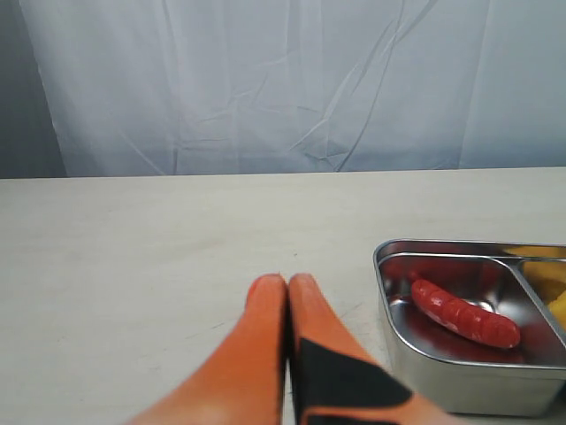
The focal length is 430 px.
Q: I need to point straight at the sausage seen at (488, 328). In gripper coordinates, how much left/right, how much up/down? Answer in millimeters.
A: right: 173 millimeters, down: 165 millimeters
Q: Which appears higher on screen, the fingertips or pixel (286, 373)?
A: the fingertips
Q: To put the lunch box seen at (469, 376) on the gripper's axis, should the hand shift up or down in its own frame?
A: down
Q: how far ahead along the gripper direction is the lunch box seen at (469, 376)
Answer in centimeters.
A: 13.4 centimeters
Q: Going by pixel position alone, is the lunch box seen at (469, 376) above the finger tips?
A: no
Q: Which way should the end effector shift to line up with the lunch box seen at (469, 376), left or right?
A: right
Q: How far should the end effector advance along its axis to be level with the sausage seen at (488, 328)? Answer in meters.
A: 0.207 meters
